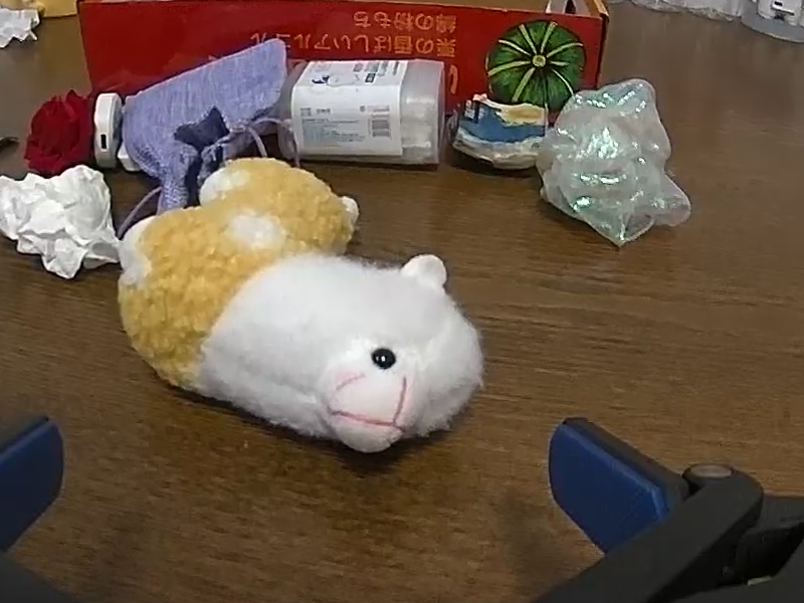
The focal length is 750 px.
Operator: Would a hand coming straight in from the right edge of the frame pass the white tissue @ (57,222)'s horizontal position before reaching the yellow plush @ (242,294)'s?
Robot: no
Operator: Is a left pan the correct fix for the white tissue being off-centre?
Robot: yes
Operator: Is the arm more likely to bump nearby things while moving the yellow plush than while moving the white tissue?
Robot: yes
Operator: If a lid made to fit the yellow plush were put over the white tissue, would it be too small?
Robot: no
